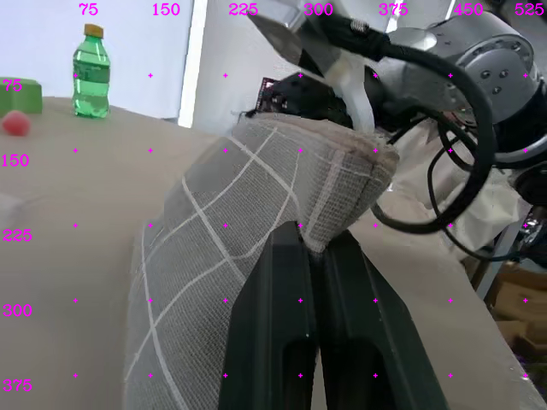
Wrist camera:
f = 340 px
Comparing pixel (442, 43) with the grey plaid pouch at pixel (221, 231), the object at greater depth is pixel (442, 43).
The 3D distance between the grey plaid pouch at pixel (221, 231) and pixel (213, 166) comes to 5.3 centimetres.
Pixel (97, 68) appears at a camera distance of 61.1 centimetres.
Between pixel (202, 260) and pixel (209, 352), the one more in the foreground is pixel (209, 352).
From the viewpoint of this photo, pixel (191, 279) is 12.3 centimetres away.
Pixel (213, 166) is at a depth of 17.4 centimetres.
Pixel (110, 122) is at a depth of 64.4 centimetres.
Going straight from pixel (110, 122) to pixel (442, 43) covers 59.9 centimetres.
